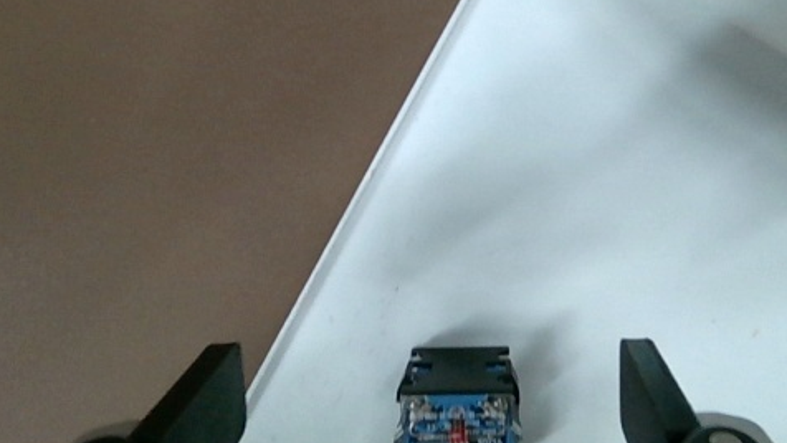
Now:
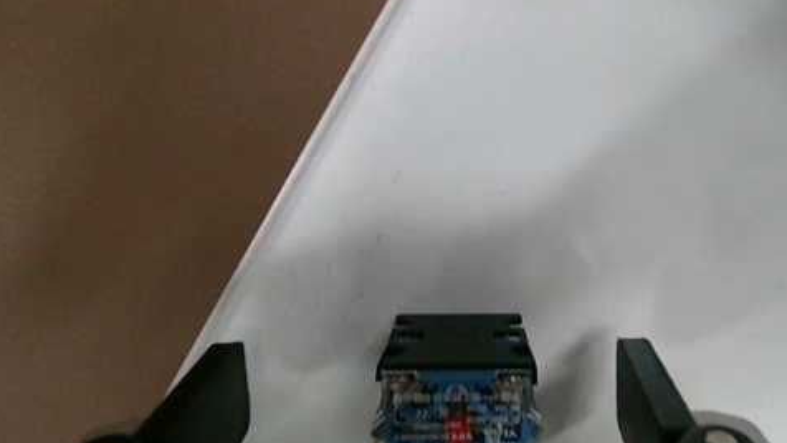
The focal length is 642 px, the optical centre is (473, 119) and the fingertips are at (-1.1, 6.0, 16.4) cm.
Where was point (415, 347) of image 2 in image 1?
[426, 376]
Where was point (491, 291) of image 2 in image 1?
[485, 330]
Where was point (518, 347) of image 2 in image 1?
[504, 376]
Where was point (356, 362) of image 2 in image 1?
[380, 388]
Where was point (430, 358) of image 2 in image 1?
[436, 385]
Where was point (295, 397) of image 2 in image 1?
[332, 416]
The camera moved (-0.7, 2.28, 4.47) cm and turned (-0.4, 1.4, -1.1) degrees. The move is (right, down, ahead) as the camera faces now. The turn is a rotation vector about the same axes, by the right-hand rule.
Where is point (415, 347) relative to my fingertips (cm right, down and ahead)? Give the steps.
Same point in image 1: (426, 376)
Lens distortion: small
Without the rotation = (426, 376) rotated by (0.4, -1.4, 1.1) degrees = (405, 370)
Parallax in y = 370 - 347 = 23 px
Pixels from centre = 370 - 119 = 251 px
Depth = (focal length * move down - pixels from centre * move ahead) / parallax = (642 * 2.28 - 251 * 4.47) / 23 = (1463.76 - 1121.97) / 23 = 341.79 / 23 = 14.9 cm
Right of the camera = (x - centre x) * depth / focal length = (415 - 473) * 14.9 / 642 = -1.3 cm
Down from the camera = (y - centre y) * depth / focal length = (347 - 119) * 14.9 / 642 = 5.3 cm
From the fingertips = (right, down, depth) - fingertips = (-1.3, 5.3, 14.9) - (-1.1, 6.0, 16.4) = (-0.2, -0.7, -1.5) cm
Between the fingers? yes
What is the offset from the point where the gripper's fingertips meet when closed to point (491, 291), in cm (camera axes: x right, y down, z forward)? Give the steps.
Same point in image 1: (485, 330)
Lens distortion: small
Without the rotation = (485, 330) rotated by (0.4, -1.4, 1.1) degrees = (465, 325)
Parallax in y = 325 - 291 = 34 px
Pixels from centre = 325 - 119 = 206 px
Depth = (focal length * move down - pixels from centre * move ahead) / parallax = (642 * 2.28 - 206 * 4.47) / 34 = (1463.76 - 920.82) / 34 = 542.94 / 34 = 16.0 cm
Right of the camera = (x - centre x) * depth / focal length = (491 - 473) * 16.0 / 642 = 0.4 cm
Down from the camera = (y - centre y) * depth / focal length = (291 - 119) * 16.0 / 642 = 4.3 cm
From the fingertips = (right, down, depth) - fingertips = (0.4, 4.3, 16.0) - (-1.1, 6.0, 16.4) = (1.5, -1.7, -0.4) cm
Between the fingers? maybe
